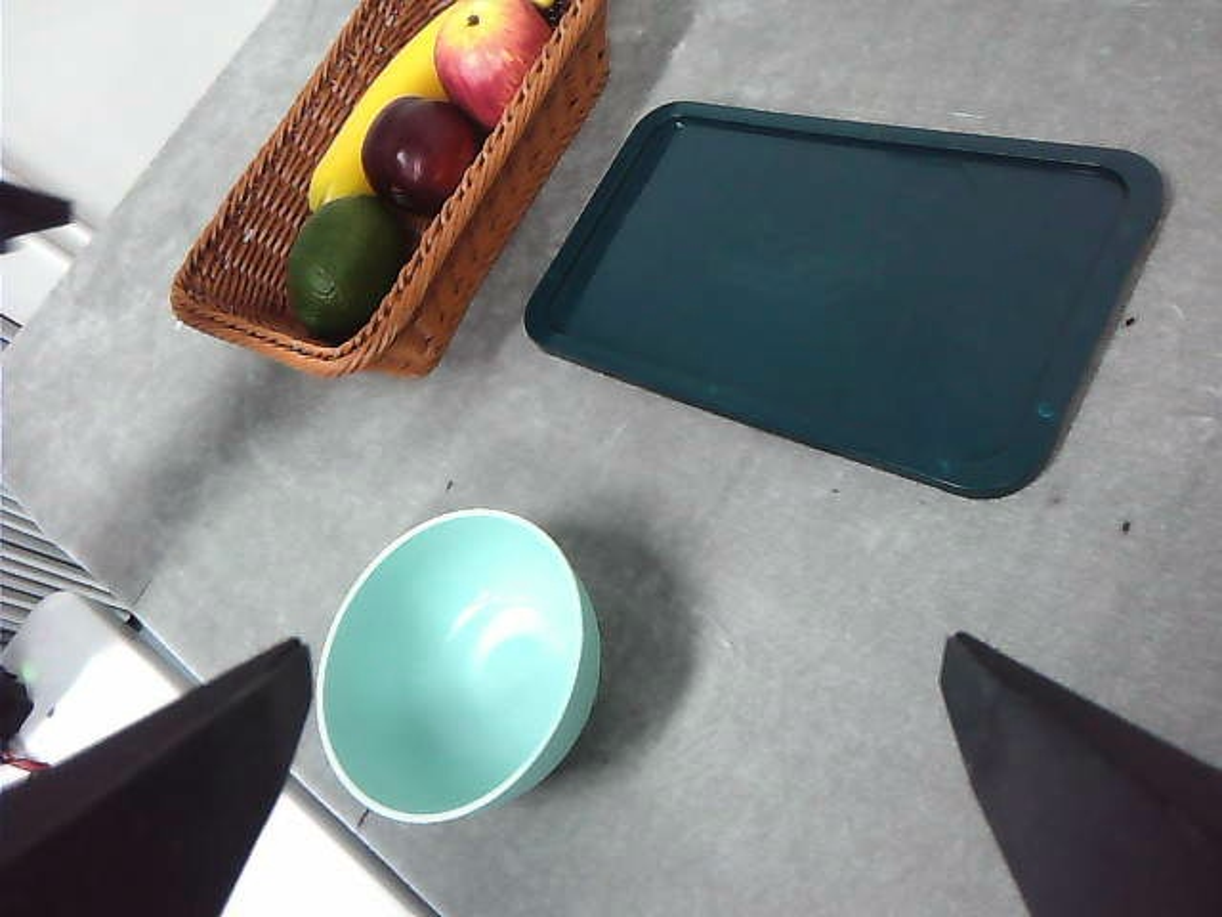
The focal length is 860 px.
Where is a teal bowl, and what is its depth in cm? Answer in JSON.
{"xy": [461, 654], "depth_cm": 38.5}
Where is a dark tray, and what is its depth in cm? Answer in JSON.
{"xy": [888, 297], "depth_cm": 37.9}
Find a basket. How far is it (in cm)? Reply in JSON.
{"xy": [226, 295], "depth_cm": 53.1}
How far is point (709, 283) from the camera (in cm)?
42.5
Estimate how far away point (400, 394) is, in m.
0.486
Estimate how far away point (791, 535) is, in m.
0.354
